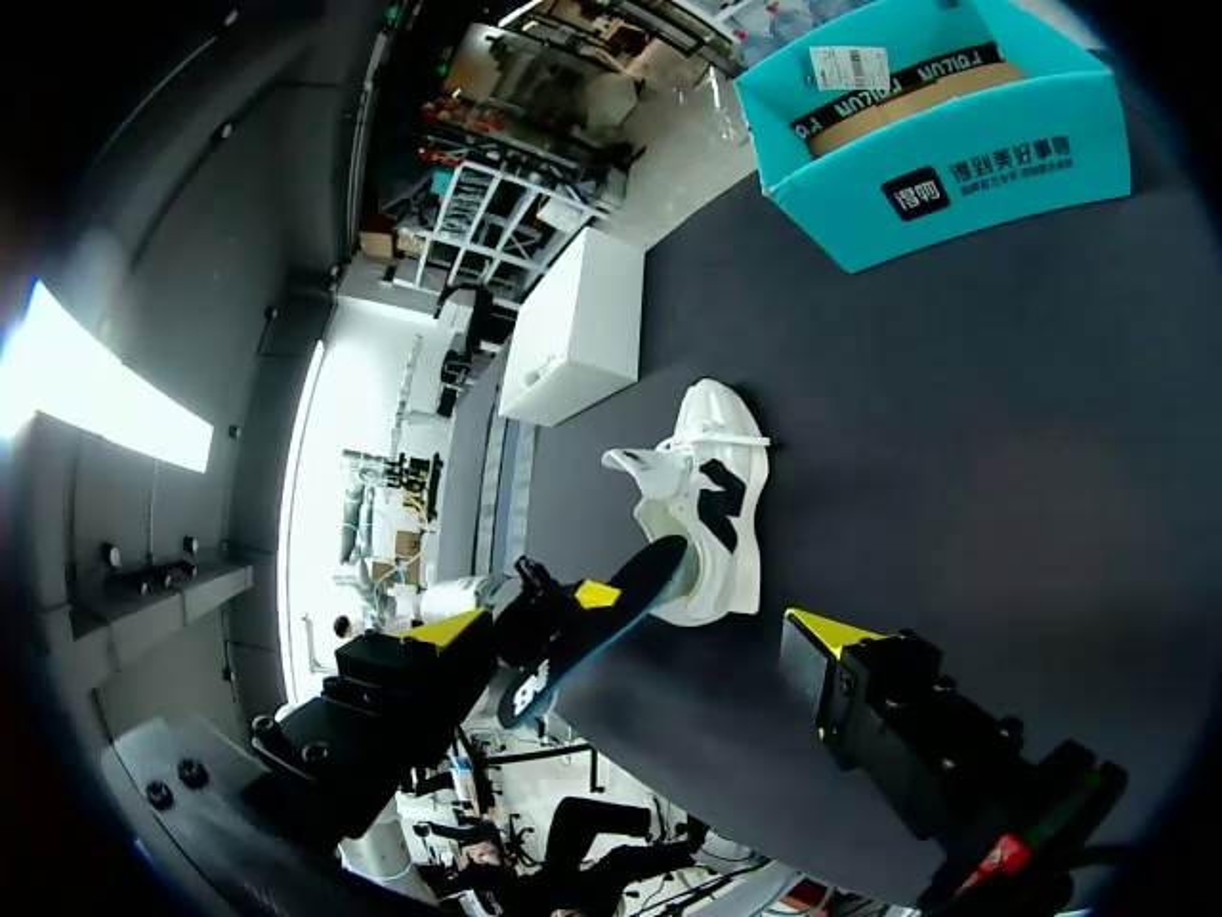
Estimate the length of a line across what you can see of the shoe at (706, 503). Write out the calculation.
Real size ≈ 14.3 cm
Edge pixels: (641, 525), (764, 484)
Size in pixels = √((764 − 641)² + (525 − 484)²) = 130 px
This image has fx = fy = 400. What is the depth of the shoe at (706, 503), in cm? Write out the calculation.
Distance from the camera = focal length × real size ÷ size in pixels = 400 × 14.3 ÷ 130 = 44.0 cm
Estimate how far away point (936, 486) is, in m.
0.28
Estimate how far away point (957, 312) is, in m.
0.27
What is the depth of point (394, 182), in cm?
229.6
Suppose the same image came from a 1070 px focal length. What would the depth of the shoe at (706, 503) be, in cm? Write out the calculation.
Distance from the camera = focal length × real size ÷ size in pixels = 1070 × 14.3 ÷ 130 = 117.7 cm
